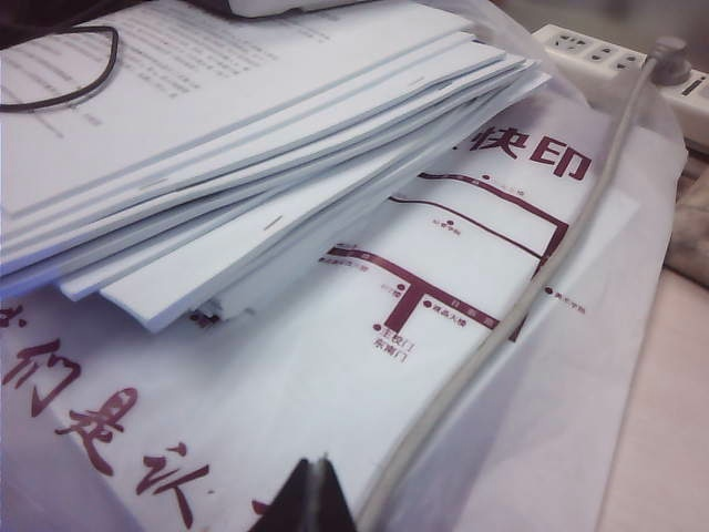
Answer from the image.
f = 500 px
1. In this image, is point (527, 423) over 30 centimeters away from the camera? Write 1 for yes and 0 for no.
0
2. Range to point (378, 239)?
24.5 centimeters
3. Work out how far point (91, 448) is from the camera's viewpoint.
17.2 centimeters
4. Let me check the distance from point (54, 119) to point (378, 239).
15.3 centimeters
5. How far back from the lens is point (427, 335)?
20.8 centimeters
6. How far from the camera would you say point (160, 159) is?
20.1 centimeters
